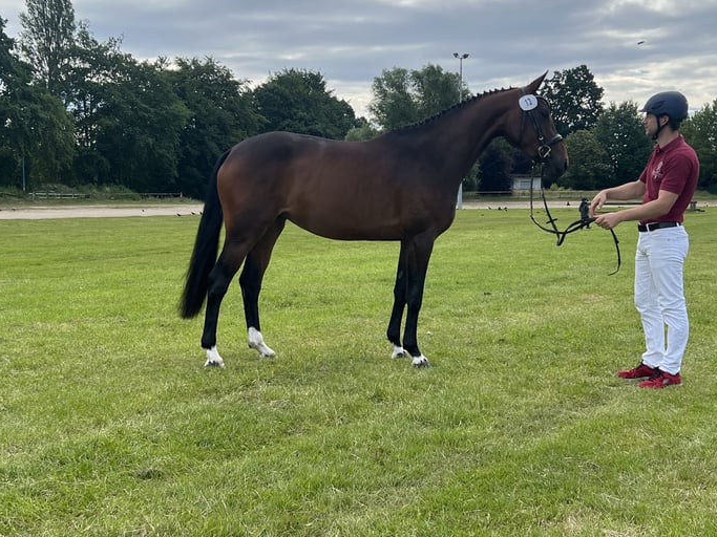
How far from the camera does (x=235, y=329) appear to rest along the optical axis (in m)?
7.45

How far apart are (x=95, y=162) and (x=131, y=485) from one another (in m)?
62.6

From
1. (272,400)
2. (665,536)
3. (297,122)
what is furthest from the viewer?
(297,122)

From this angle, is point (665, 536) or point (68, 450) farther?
point (68, 450)

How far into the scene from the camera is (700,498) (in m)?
3.25

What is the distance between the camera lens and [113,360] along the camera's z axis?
19.5ft

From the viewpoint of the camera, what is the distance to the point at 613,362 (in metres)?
6.00

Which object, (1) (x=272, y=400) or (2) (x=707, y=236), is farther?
(2) (x=707, y=236)

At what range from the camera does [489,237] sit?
20201mm

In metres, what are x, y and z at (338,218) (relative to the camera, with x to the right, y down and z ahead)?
(-0.21, -0.52, 6.04)

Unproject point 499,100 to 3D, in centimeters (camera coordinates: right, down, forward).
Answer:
(152, -182, 630)

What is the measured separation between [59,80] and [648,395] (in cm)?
6379

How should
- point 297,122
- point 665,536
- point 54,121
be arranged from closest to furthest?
point 665,536, point 54,121, point 297,122

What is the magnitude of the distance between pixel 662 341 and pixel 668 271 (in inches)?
29.9

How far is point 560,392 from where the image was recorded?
16.6 ft

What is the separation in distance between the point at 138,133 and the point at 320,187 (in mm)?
59606

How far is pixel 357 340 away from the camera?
6.91 m

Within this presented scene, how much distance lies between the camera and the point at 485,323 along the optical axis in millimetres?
7724

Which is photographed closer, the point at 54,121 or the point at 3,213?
the point at 3,213

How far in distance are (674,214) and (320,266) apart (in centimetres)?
872

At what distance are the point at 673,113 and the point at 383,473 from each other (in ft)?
13.0

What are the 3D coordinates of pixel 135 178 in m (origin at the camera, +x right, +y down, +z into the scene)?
(-23.85, -9.63, 62.44)

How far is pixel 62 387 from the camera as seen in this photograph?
16.6 feet
